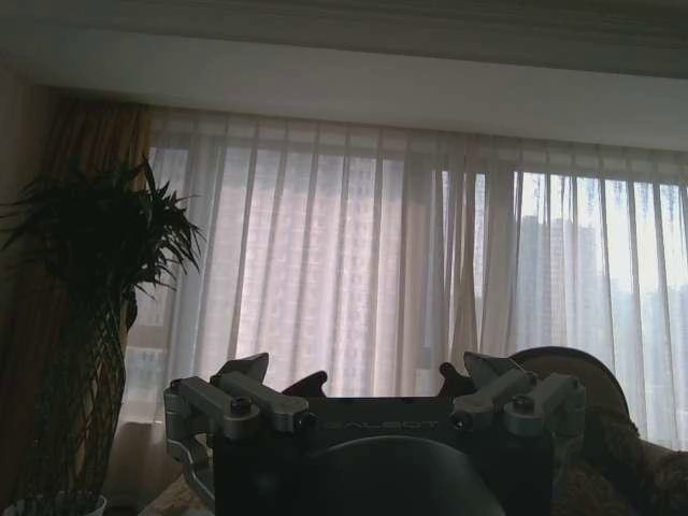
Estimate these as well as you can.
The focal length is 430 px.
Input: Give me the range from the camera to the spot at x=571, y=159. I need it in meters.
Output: Looks like 2.69 m.
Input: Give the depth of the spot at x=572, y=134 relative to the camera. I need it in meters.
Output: Somewhere near 2.41 m.
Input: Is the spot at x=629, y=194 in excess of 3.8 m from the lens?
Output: No
